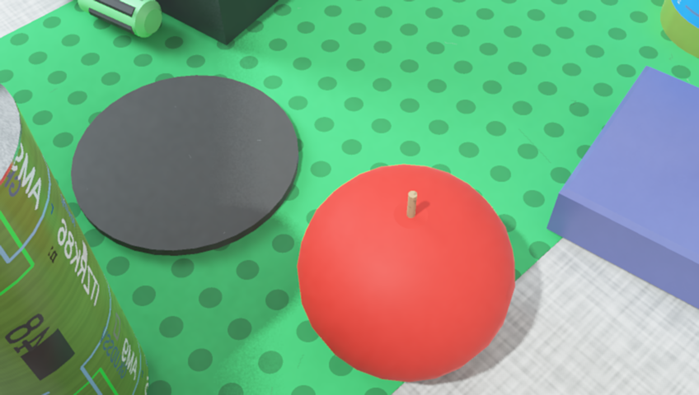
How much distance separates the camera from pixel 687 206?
277mm

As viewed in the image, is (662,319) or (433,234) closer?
(433,234)

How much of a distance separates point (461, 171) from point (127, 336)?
0.151 metres

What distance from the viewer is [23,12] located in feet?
1.258

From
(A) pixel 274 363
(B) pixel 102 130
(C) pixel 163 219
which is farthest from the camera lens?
(B) pixel 102 130

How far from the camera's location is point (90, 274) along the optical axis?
0.206 metres

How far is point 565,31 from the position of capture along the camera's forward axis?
0.372 metres

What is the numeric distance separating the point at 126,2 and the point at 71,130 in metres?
0.067

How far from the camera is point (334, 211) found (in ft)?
0.785

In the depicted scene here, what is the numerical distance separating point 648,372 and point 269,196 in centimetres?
15.4

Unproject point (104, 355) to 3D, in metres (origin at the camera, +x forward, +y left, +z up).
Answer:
(0.221, 0.070, -0.045)

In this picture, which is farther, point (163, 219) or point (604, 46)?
point (604, 46)

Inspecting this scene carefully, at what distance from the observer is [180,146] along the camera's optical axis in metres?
0.326

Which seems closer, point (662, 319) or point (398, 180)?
point (398, 180)

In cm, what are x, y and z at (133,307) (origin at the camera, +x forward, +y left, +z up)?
(28.5, 7.9, -4.0)

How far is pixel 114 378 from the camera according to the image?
23.2cm

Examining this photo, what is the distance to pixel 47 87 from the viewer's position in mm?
352

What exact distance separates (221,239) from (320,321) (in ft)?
0.246

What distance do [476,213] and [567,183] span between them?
66 mm

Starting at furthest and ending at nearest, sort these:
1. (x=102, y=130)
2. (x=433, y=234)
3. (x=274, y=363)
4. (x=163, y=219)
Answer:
(x=102, y=130), (x=163, y=219), (x=274, y=363), (x=433, y=234)

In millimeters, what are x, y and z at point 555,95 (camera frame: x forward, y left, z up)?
(347, -92, 46)

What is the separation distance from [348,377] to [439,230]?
0.236ft

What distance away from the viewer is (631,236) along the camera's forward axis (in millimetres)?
276
